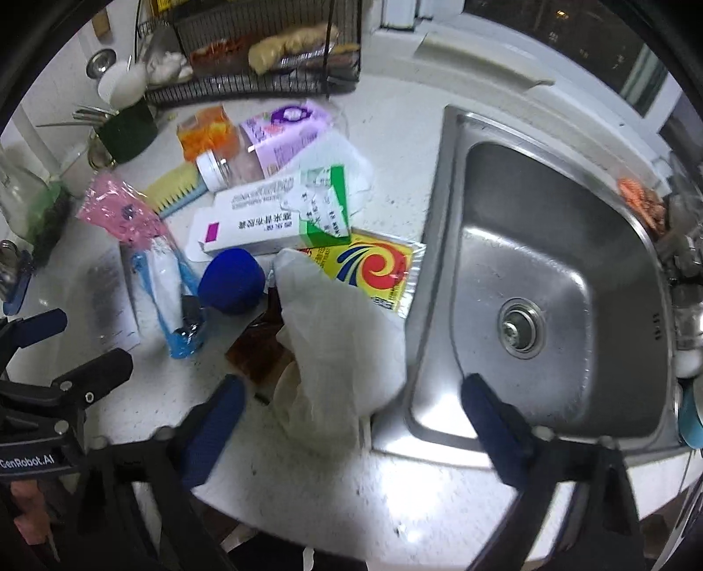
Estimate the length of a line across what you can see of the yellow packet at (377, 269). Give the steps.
Real size ≈ 8.0 cm
Endpoints: (309, 248), (416, 282)
Apparent size = √((416 − 309)² + (282 − 248)²) = 112 px
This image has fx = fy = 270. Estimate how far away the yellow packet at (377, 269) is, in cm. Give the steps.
Distance from the camera = focal length × real size ÷ apparent size = 270 × 8.0 ÷ 112 = 19.3 cm
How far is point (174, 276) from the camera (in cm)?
17.2
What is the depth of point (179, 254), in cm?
18.9
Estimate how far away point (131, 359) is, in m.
0.103
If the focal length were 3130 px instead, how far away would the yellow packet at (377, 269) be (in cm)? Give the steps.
Distance from the camera = focal length × real size ÷ apparent size = 3130 × 8.0 ÷ 112 = 223.6 cm
